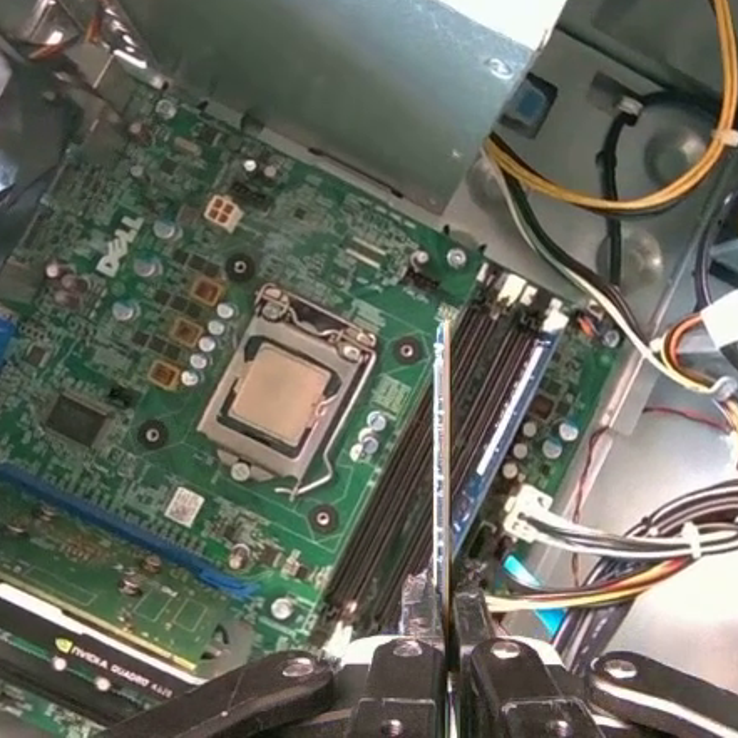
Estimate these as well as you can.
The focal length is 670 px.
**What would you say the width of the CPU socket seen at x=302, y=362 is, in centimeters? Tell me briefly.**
The true width of the CPU socket seen at x=302, y=362 is 4.9 cm.

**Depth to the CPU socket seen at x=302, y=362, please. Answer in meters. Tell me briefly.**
The distance between the lens and the CPU socket seen at x=302, y=362 is 0.264 m.

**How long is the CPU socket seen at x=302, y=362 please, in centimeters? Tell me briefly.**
Measured end to end, the CPU socket seen at x=302, y=362 is approximately 7.2 cm.

